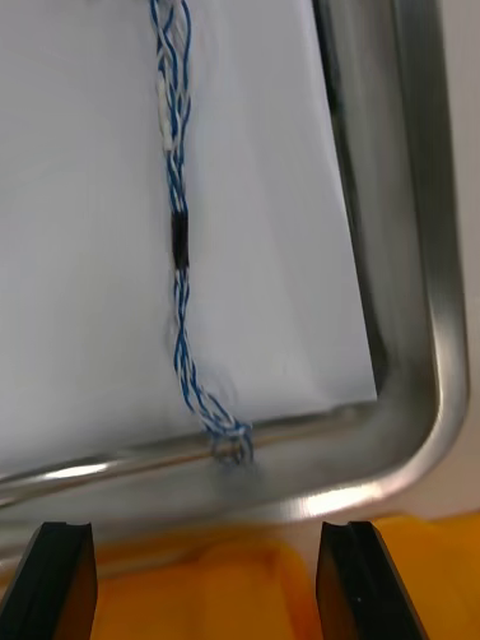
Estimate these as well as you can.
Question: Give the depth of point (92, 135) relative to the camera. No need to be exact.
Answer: 15 cm

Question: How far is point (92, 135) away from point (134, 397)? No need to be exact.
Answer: 9 cm

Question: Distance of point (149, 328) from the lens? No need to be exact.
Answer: 18 cm

